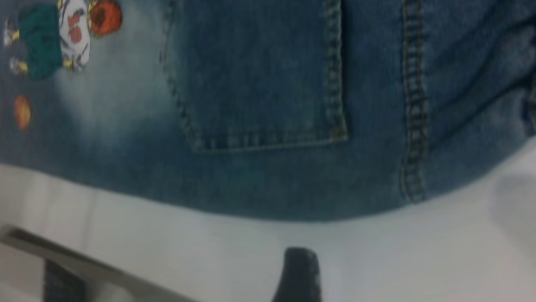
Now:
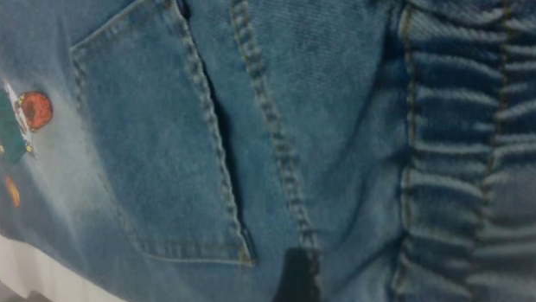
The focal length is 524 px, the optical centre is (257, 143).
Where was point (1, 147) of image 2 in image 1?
[24, 64]
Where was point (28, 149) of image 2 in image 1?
[67, 64]
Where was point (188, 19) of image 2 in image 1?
out of view
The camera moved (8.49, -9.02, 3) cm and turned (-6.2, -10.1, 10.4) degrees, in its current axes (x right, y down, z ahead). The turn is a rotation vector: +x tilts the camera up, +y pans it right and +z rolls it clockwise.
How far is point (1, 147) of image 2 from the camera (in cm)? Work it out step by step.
Match in image 1: (24, 64)
Lens distortion: small
Without the rotation = (24, 64) rotated by (6.2, 10.1, -10.4) degrees = (109, 46)
Shift in x = 109 − 1 = 108 px
Pixels from centre = 109 − 257 = -148 px
Depth = (focal length × move right − pixels from centre × move ahead) ÷ shift = (524 × 8.49 − (-148) × 3) ÷ 108 = (4448.76 − (-444)) ÷ 108 = 4892.76 ÷ 108 = 45.3 cm
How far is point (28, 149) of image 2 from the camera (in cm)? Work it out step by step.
Match in image 1: (67, 64)
Lens distortion: small
Without the rotation = (67, 64) rotated by (6.2, 10.1, -10.4) degrees = (148, 37)
Shift in x = 148 − 28 = 120 px
Pixels from centre = 148 − 257 = -109 px
Depth = (focal length × move right − pixels from centre × move ahead) ÷ shift = (524 × 8.49 − (-109) × 3) ÷ 120 = (4448.76 − (-327)) ÷ 120 = 4775.76 ÷ 120 = 39.8 cm
